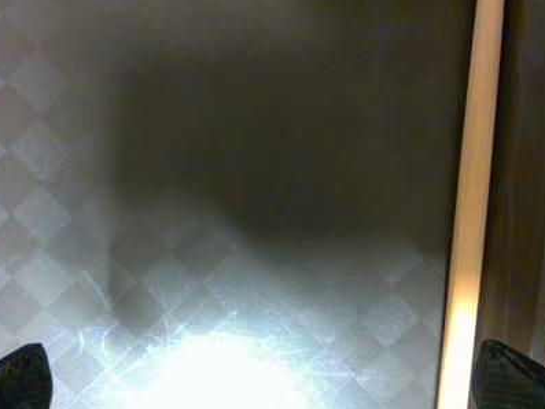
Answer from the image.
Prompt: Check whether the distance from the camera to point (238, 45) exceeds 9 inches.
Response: No.

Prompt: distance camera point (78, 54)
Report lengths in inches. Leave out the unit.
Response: 4.9

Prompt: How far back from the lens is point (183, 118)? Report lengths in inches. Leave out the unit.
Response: 4.9

